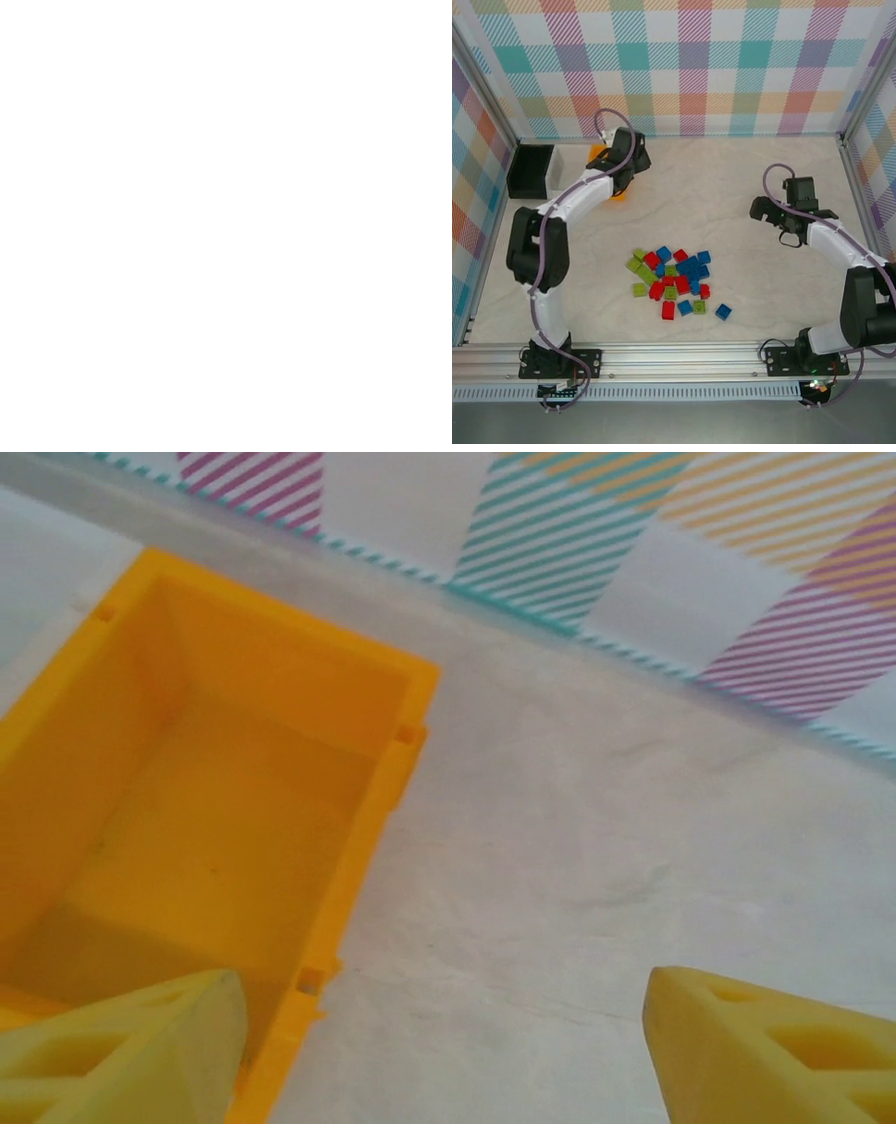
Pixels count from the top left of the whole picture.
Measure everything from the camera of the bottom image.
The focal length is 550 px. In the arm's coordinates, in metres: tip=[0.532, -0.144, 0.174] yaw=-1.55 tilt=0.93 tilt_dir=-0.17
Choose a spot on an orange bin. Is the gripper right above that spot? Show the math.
Orange bin: pixel (197, 846)
Where the gripper would land: (352, 1030)
Offset right in the image ≈ -0.071 m
Offset up in the image ≈ 0.074 m
Image right, in the arm's axes = (cos(yaw), sin(yaw)) = (cos(-1.55), sin(-1.55)) = (0.021, -1.000)
Image up, in the arm's axes = (-sin(yaw), cos(yaw)) = (1.000, 0.021)
Move = offset right × image right + offset up × image up = -0.071 × (0.021, -1.000) + 0.074 × (1.000, 0.021) = (0.073, 0.073) m
Goal = tip + move = (0.532, -0.144) + (0.073, 0.073) = (0.605, -0.071) m
Distance to move = √(0.073² + 0.073²) = 0.103 m
Lined up (within 0.02 m)? 0.103 ≥ 0.02, so no
